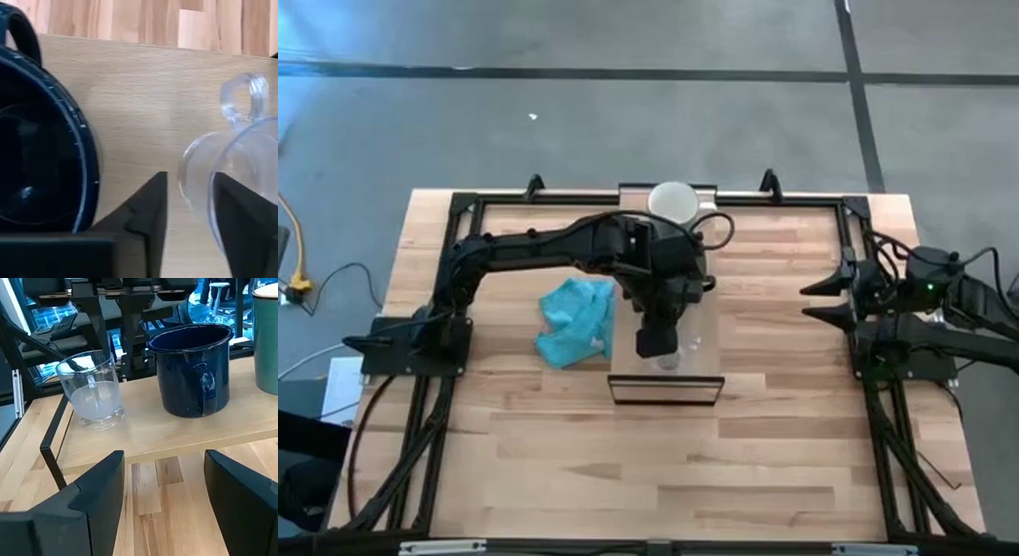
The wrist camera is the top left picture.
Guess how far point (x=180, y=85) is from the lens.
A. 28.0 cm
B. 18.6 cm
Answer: B
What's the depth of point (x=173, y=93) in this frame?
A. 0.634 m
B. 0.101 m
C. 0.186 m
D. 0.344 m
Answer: C
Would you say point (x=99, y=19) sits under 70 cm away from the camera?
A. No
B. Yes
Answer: B
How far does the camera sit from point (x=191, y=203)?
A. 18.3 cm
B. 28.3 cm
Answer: A
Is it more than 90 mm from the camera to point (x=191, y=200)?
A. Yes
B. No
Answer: A
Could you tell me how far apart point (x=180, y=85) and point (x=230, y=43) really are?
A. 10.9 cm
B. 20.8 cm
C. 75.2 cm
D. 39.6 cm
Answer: B
